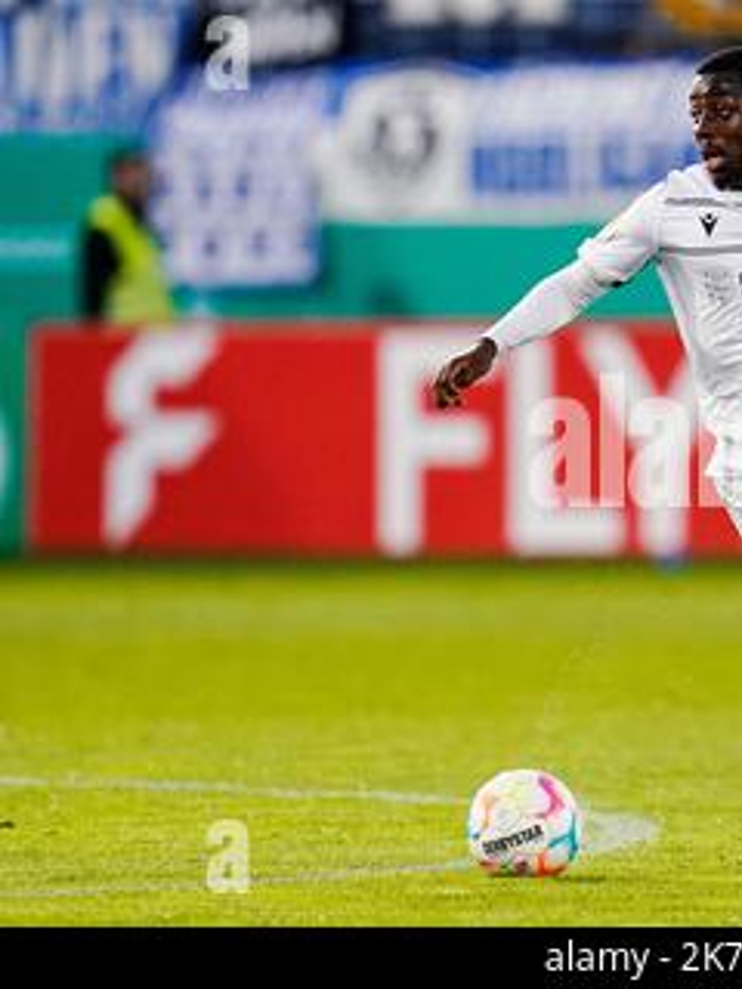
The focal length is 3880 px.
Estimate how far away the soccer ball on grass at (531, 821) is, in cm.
1021.9
